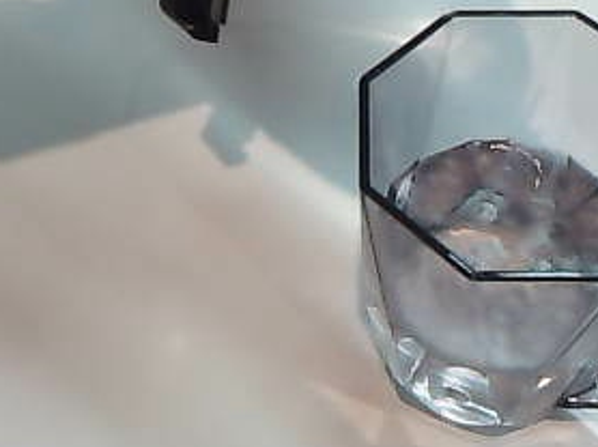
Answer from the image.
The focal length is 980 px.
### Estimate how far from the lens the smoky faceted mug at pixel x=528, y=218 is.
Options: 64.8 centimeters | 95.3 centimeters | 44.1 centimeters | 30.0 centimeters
30.0 centimeters

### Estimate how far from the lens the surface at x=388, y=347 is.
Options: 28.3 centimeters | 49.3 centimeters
28.3 centimeters

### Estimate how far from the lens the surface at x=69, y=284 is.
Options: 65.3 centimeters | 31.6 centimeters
31.6 centimeters

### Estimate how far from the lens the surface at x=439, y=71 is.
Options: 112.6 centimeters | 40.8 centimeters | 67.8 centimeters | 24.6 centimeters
24.6 centimeters

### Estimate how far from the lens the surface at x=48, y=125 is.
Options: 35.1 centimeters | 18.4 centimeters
35.1 centimeters

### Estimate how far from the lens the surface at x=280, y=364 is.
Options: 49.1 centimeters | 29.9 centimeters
29.9 centimeters

